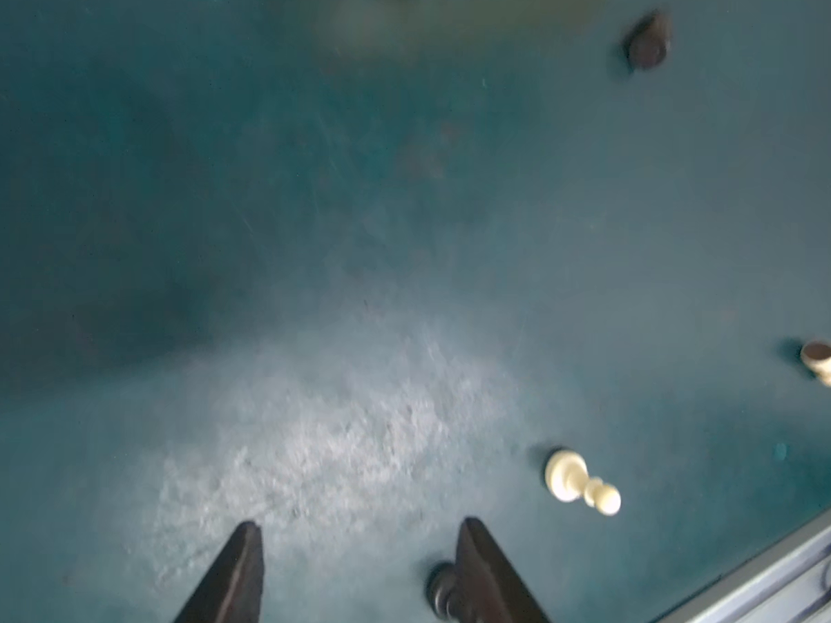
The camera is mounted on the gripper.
- In a selfie-style mirrored version of this photo, is the toppled cream-white pawn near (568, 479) on the right side?
= no
- If the right side of the image is trimmed away right up to the gripper, is the toppled cream-white pawn removed?
= yes
